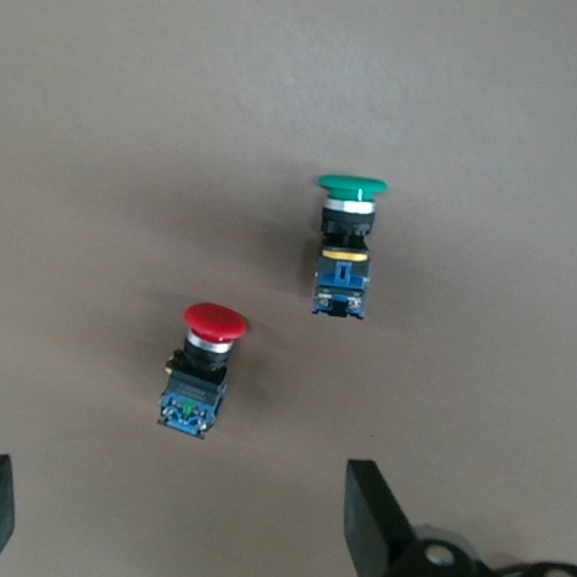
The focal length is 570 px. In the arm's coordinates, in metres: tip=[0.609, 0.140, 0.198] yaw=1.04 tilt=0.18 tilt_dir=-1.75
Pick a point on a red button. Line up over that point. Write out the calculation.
Red button: at (213, 322)
Going straight down, the gripper lands at: (253, 305)
Error right in the picture ≈ -0.023 m
Error up in the picture ≈ -0.005 m
Picture right, in the arm's axes = (cos(yaw), sin(yaw)) = (cos(1.04), sin(1.04)) = (0.506, 0.862)
Picture up, in the arm's axes = (-sin(yaw), cos(yaw)) = (-0.862, 0.506)
Move = error right · picture right + error up · picture up = -0.023 · (0.506, 0.862) + (-0.005) · (-0.862, 0.506) = (-0.007, -0.022) m
New position = tip + move = (0.609, 0.140) + (-0.007, -0.022) = (0.602, 0.118) m
Length of the move = √((-0.007)² + (-0.022)²) = 0.023 m
Lined up before moving (within 0.02 m)? 0.023 ≥ 0.02, so no
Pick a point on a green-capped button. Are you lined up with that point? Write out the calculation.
Green-capped button: at (346, 188)
Going straight down, the gripper lands at: (253, 305)
Error right in the picture ≈ 0.054 m
Error up in the picture ≈ 0.074 m
Picture right, in the arm's axes = (cos(yaw), sin(yaw)) = (cos(1.04), sin(1.04)) = (0.506, 0.862)
Picture up, in the arm's axes = (-sin(yaw), cos(yaw)) = (-0.862, 0.506)
Move = error right · picture right + error up · picture up = 0.054 · (0.506, 0.862) + 0.074 · (-0.862, 0.506) = (-0.036, 0.084) m
New position = tip + move = (0.609, 0.140) + (-0.036, 0.084) = (0.573, 0.224) m
Length of the move = √((-0.036)² + 0.084²) = 0.091 m
Lined up (within 0.02 m)? 0.091 ≥ 0.02, so no
